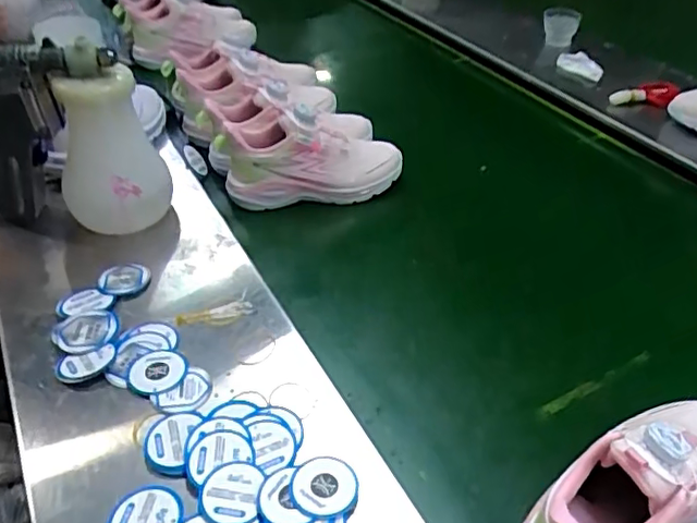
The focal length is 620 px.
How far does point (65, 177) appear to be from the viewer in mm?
671

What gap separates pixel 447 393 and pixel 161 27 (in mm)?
699

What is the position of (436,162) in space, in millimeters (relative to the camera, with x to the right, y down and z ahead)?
(112, -125, 778)

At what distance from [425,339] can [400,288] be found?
0.087 meters

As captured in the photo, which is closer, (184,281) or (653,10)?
(184,281)

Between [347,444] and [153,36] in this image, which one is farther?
[153,36]

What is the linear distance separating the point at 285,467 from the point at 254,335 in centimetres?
14.5

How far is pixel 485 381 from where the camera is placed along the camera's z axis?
21.86 inches

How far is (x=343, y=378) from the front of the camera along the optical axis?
0.562 metres

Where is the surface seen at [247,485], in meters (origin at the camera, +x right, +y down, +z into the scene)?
(-0.072, 0.161, 0.448)

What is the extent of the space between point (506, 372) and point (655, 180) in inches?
15.42

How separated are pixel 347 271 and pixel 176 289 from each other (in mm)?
187

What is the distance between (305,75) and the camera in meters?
0.868

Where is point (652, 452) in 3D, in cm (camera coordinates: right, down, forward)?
(19.1, 12.0, 37.8)

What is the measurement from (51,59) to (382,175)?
0.368 metres

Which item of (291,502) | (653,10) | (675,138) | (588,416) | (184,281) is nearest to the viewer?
(291,502)

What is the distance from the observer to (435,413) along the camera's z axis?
1.733 feet

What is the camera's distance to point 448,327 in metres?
0.609

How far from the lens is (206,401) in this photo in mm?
513

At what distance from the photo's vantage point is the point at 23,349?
1.840ft

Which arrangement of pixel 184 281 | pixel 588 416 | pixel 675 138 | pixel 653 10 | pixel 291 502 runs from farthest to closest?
pixel 653 10, pixel 675 138, pixel 184 281, pixel 588 416, pixel 291 502

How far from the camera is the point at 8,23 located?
94.5 centimetres

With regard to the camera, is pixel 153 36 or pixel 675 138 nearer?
pixel 675 138
